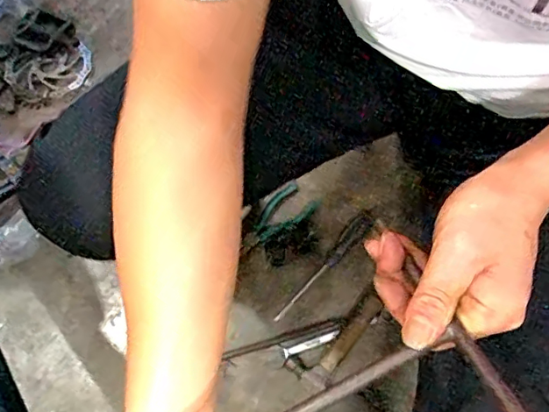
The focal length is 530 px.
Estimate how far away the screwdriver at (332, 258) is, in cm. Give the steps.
Edge pixels: (370, 212), (277, 321)
Actual span across the line of sight ≈ 23.2 cm
Apparent span = √((370 − 277)² + (321 − 212)²) = 143 px
Depth = focal length × actual span ÷ apparent span = 530 × 23.2 ÷ 143 = 86.0 cm
